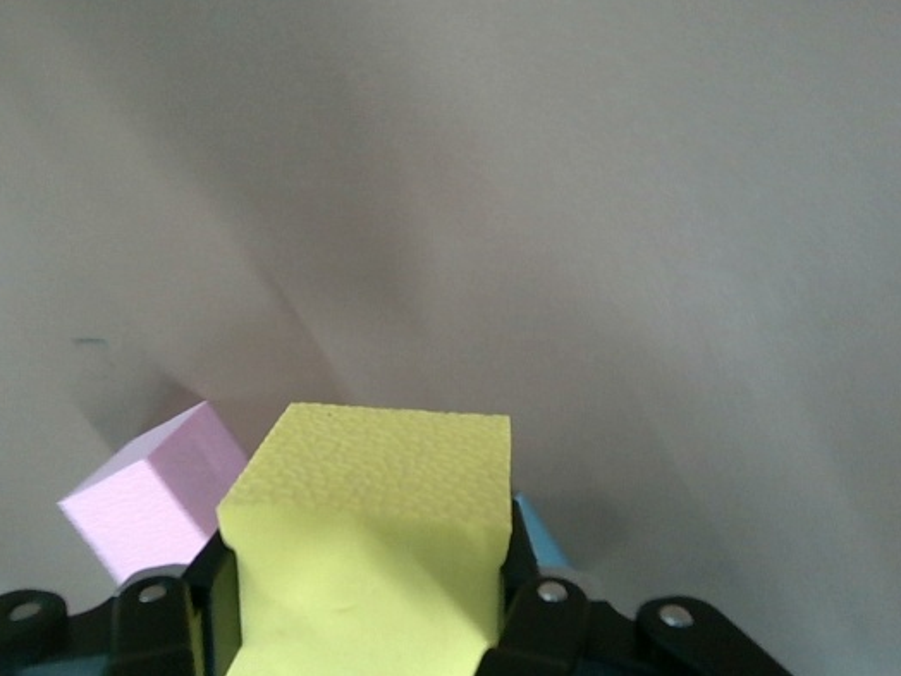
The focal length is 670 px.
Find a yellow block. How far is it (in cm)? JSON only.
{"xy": [365, 520], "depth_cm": 12.6}
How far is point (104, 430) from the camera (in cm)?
37.9
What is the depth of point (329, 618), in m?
0.13
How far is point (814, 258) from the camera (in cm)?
28.3
